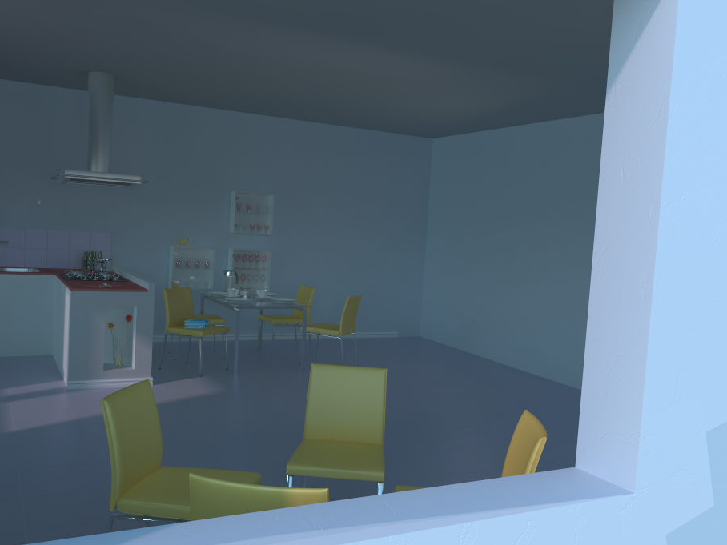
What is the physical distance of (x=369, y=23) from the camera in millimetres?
4108

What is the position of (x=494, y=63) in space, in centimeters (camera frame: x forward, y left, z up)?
(486, -90, 143)

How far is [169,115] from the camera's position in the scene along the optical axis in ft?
24.2

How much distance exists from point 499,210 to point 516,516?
623 centimetres

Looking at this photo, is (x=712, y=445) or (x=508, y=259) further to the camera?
(x=508, y=259)

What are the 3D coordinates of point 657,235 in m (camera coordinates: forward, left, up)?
(1.69, -0.70, 0.09)

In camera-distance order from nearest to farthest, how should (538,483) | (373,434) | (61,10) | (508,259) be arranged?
(538,483), (373,434), (61,10), (508,259)

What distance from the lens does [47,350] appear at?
6.46 metres

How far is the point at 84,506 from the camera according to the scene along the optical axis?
3.18 meters

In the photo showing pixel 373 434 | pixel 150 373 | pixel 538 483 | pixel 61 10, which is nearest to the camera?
pixel 538 483

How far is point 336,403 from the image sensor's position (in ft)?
10.4

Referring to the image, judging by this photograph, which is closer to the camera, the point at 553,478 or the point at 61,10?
the point at 553,478

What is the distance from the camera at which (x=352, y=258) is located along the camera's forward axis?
27.9 feet

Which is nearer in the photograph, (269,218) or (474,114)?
(474,114)

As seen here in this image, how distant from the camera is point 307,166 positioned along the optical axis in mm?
8134

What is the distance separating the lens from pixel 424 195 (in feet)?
29.2

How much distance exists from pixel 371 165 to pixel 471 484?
23.1 feet

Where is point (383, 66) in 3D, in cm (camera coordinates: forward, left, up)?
(517, -15, 149)

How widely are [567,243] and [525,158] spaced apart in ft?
3.78

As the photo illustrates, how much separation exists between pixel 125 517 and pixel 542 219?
539cm

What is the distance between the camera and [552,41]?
4228 millimetres

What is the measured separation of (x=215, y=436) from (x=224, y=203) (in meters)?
3.86

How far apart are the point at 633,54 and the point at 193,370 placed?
5095mm
